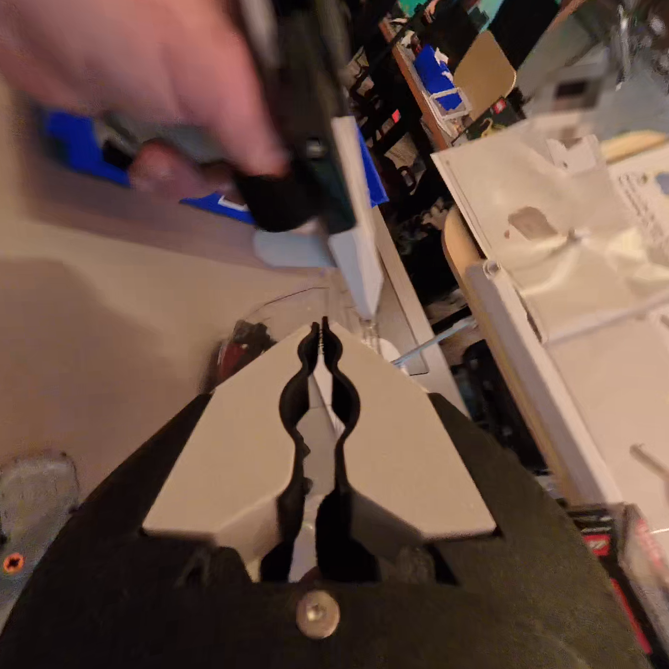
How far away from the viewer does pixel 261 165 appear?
0.14m

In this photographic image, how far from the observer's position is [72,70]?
0.13 meters

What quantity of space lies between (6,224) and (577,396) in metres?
0.39

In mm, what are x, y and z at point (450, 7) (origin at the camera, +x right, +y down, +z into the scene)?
(647, -1847, 2266)

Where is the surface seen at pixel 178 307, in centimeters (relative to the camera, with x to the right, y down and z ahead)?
(-12.3, -2.0, 28.5)

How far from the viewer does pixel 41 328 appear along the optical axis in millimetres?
211

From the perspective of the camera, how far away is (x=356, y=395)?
0.309 ft

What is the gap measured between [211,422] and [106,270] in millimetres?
229

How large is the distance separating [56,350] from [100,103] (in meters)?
0.14

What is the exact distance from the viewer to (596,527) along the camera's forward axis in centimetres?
18.6

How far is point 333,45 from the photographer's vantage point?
13.4 cm

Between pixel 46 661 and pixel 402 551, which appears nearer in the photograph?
pixel 46 661

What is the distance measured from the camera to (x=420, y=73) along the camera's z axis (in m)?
2.06

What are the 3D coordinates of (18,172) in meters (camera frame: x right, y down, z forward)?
(-0.210, -0.106, 0.244)

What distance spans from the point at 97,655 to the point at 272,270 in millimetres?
363

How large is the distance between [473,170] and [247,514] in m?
0.33

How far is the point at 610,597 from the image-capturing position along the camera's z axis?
54mm

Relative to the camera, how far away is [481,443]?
8.1 cm

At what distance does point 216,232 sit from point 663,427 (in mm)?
389
